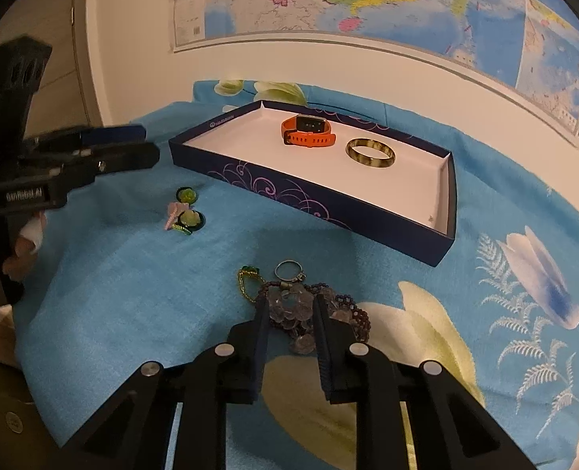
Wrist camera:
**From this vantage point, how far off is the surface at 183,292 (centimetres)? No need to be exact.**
15 centimetres.

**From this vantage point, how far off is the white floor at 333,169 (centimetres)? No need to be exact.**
25 centimetres.

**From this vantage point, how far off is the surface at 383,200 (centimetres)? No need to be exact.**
22 centimetres.

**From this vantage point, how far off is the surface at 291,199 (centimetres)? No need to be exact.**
20 centimetres.

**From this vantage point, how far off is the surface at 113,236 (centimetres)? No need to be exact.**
18 centimetres.

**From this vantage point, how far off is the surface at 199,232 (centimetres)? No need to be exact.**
18 centimetres.

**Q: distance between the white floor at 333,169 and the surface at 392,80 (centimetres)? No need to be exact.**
22 centimetres.

